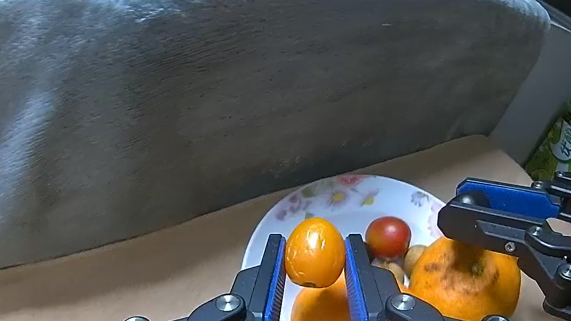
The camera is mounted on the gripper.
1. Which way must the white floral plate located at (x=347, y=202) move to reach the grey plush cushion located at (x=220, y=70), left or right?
left
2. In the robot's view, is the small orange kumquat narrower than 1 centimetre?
no
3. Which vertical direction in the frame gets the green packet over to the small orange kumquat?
down
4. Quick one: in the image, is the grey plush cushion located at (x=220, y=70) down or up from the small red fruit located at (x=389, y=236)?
up
